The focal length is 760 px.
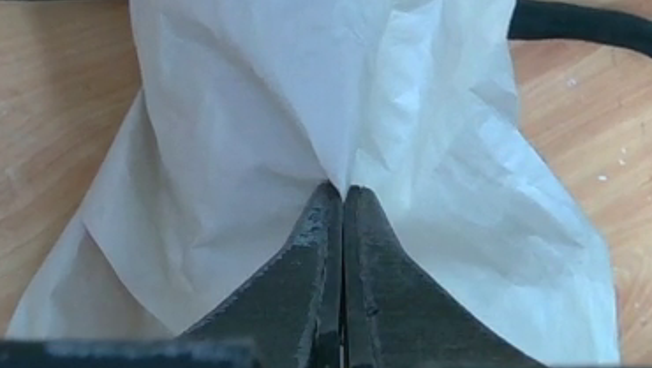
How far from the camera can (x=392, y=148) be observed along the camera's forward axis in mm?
168

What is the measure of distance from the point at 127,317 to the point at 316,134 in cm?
10.2

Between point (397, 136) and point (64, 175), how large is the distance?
0.363ft

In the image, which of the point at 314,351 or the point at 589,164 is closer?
the point at 314,351

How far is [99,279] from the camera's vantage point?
219 mm

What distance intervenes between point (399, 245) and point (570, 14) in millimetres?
191

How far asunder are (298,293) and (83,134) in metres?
0.15

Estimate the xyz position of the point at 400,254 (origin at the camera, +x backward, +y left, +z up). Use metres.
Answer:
(-0.107, -0.010, -0.010)

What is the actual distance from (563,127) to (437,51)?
11.8cm

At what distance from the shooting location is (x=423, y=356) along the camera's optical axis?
7.5 cm

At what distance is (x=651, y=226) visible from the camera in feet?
1.00

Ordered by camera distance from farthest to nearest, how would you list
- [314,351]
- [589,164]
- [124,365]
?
[589,164], [314,351], [124,365]

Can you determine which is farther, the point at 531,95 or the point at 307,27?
the point at 531,95

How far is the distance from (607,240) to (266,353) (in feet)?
0.82

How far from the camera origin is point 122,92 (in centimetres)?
22.8

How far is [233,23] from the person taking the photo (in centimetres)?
14.9

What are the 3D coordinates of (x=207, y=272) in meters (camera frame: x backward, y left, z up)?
(-0.165, 0.025, -0.018)

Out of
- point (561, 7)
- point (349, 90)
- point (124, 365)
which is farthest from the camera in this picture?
point (561, 7)

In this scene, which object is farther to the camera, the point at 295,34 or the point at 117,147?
the point at 117,147

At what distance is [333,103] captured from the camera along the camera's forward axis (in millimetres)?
143

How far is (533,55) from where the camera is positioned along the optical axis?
274 mm

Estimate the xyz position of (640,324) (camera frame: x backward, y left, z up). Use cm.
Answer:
(-31.0, -12.8, -5.7)

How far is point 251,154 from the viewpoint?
0.507 ft
